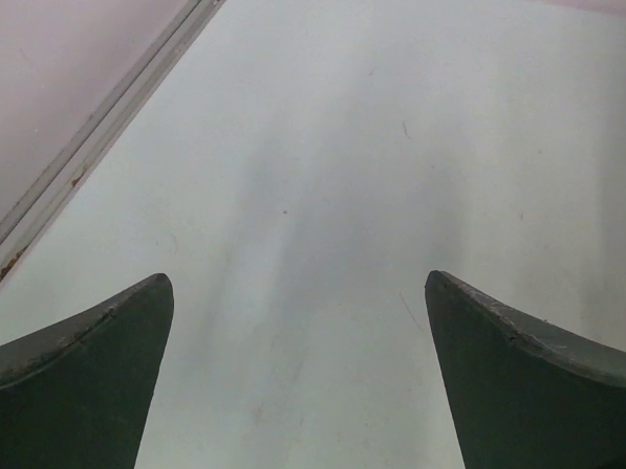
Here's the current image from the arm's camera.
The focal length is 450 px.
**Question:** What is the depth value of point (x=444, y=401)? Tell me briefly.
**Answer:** 24.1 centimetres from the camera.

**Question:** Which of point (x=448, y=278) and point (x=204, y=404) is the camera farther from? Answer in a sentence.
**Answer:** Point (x=204, y=404) is farther.

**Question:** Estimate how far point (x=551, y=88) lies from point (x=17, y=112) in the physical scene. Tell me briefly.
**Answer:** Estimated: 42.8 centimetres.

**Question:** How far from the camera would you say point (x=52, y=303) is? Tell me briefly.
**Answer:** Approximately 26.3 centimetres.

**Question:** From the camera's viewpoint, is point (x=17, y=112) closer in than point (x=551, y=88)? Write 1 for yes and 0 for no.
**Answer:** 1

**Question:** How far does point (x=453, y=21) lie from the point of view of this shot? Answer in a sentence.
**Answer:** Its depth is about 44.3 centimetres.

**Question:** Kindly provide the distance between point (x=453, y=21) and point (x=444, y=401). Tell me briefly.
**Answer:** Looks like 36.8 centimetres.

